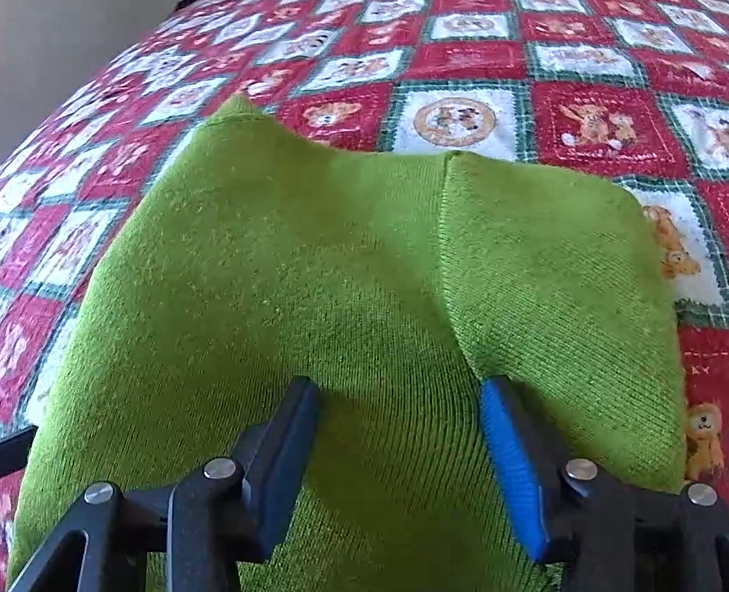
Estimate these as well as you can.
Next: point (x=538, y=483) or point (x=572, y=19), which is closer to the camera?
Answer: Looks like point (x=538, y=483).
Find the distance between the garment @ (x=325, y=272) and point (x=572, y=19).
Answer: Somewhere around 39.0 centimeters.
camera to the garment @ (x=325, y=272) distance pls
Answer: Estimated at 13.6 centimeters.
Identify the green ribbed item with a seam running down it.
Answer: a piece of knit clothing or fabric
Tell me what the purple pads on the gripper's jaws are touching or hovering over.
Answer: The pads on the gripper's jaws are blue, not purple, and they are at the knit fabric.
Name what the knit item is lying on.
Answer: a patchwork-patterned cloth with teddy bears
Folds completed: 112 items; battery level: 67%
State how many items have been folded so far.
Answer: 112 items have been folded so far.
